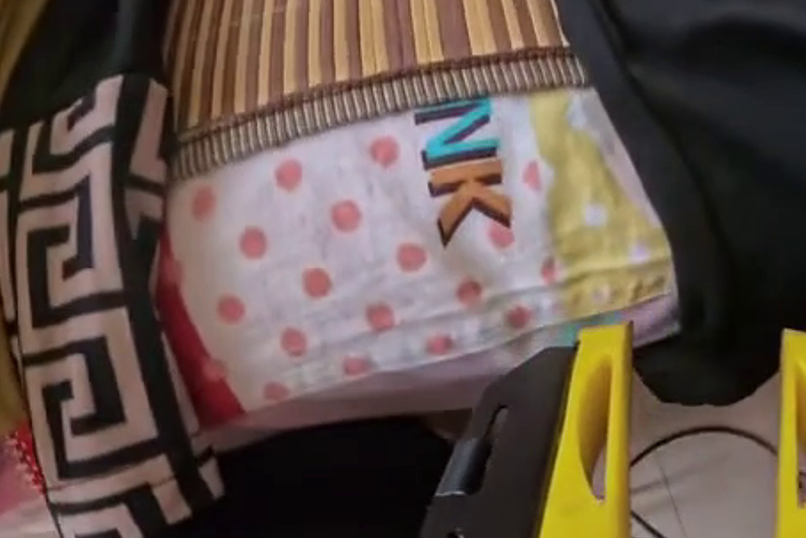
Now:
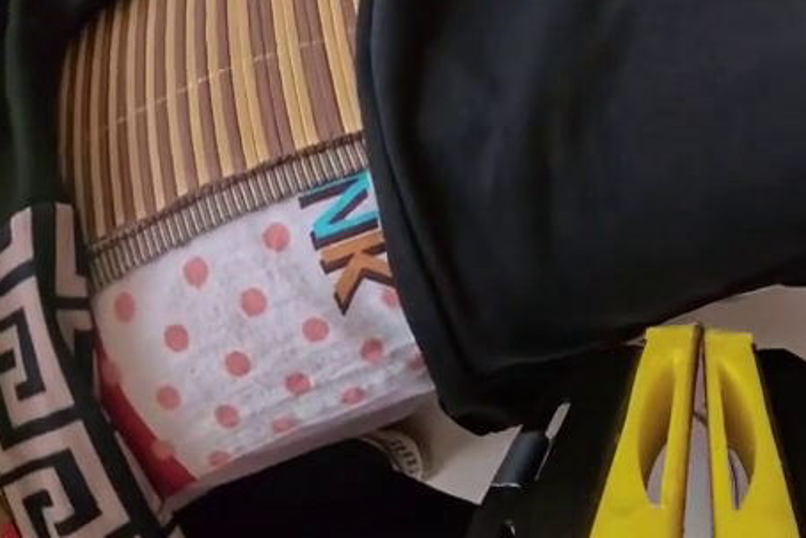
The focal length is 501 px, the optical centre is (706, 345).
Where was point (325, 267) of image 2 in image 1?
[433, 189]
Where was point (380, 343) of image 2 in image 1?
[479, 286]
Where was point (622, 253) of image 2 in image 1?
[748, 227]
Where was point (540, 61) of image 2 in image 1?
[680, 14]
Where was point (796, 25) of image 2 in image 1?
out of view
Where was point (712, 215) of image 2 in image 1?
out of view
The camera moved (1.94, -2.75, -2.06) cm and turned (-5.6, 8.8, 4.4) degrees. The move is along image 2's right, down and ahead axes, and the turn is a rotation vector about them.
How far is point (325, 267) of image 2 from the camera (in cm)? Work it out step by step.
In image 1: (433, 189)
Lens distortion: too large to triangulate
Depth ≈ 14.2 cm
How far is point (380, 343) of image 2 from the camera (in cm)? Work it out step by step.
In image 1: (479, 286)
Lens distortion: too large to triangulate
Depth ≈ 16.7 cm
